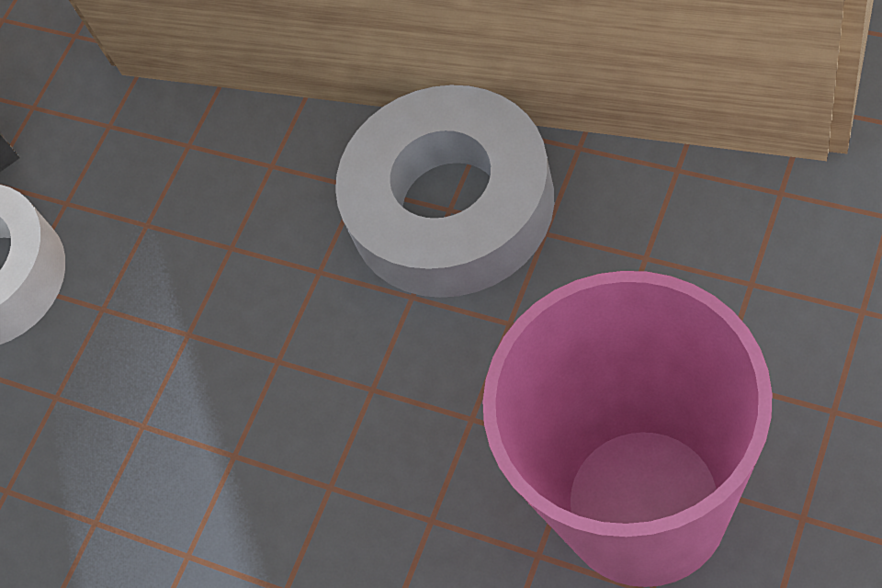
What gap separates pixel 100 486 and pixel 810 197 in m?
0.23

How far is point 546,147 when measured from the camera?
447mm

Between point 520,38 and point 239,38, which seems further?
point 239,38

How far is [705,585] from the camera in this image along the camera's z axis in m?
0.37

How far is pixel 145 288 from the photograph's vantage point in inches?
17.77

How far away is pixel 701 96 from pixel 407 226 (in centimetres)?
9.7

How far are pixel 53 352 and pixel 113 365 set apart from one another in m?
0.02

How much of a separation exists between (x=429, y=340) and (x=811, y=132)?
0.432 feet

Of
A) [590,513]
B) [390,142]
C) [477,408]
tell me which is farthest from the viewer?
[390,142]

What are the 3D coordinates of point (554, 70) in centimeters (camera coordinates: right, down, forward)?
(3.5, -6.8, 42.1)

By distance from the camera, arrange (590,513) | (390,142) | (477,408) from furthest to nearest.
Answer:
(390,142), (477,408), (590,513)

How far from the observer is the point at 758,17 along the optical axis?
1.225ft

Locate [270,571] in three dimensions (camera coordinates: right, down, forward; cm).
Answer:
(-4.9, 8.0, 39.8)

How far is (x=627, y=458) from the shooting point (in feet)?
1.28

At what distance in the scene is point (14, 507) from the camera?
423mm

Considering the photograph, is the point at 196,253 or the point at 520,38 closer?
the point at 520,38

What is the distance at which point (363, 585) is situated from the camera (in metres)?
0.39

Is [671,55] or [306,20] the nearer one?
[671,55]

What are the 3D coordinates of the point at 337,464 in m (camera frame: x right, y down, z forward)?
(-0.031, 0.051, 0.410)

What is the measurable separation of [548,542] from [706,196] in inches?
4.74

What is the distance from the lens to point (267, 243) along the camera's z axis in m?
0.45

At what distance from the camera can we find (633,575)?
35.8 cm

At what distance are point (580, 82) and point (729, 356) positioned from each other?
0.12m
